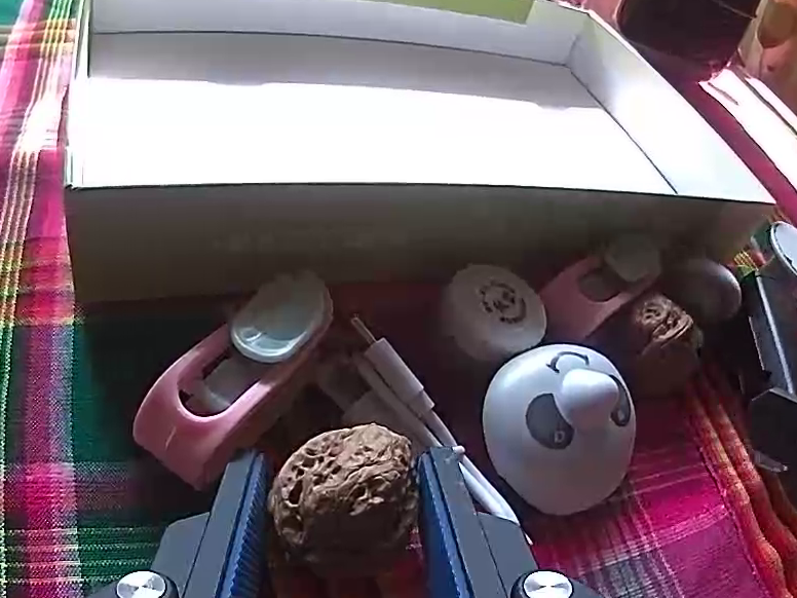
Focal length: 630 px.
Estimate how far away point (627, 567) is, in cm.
13.2
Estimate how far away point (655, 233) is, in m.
0.19
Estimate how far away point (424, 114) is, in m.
0.23
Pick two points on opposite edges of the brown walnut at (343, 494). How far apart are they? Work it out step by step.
True span ≈ 2.8 cm
Endpoints: (343, 426), (343, 575)
Span in the image = 575 - 426 = 149 px
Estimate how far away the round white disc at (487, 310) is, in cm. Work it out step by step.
True span ≈ 2.5 cm
Endpoints: (454, 274), (523, 350)
Span in the image = √((523 - 454)² + (350 - 274)²) = 103 px
Depth = focal length · true span / span in the image = 630 · 2.5 / 103 = 15.3 cm
